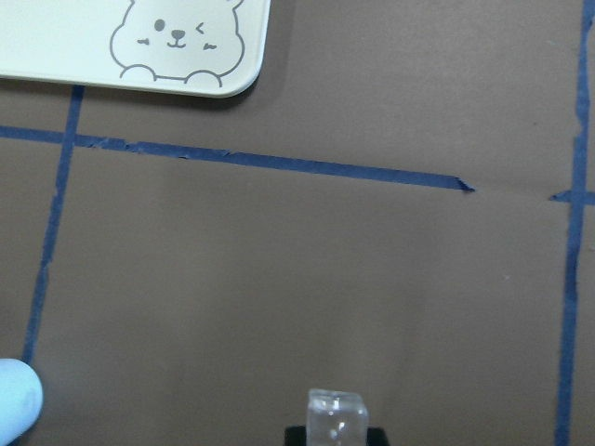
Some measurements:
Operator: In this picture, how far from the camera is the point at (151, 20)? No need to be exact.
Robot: 0.36 m
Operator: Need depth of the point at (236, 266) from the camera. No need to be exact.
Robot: 0.33 m
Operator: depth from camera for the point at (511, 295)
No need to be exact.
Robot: 0.31 m
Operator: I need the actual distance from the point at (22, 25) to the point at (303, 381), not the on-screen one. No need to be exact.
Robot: 0.38 m
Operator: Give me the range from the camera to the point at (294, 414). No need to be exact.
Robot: 0.31 m
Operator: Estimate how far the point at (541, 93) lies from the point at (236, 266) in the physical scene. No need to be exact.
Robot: 0.27 m
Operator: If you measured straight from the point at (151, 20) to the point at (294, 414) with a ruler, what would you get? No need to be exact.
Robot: 0.33 m
